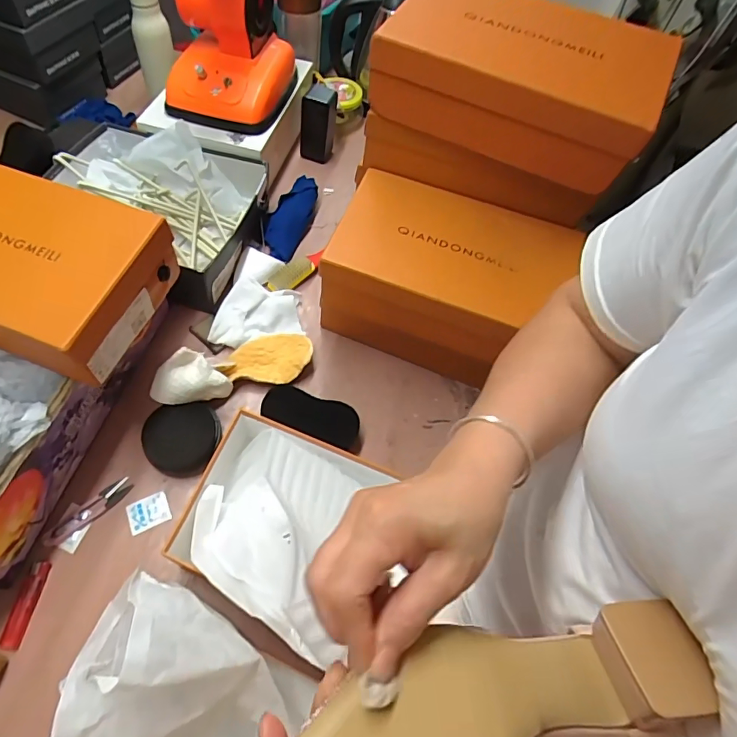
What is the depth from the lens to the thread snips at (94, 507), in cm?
54.6
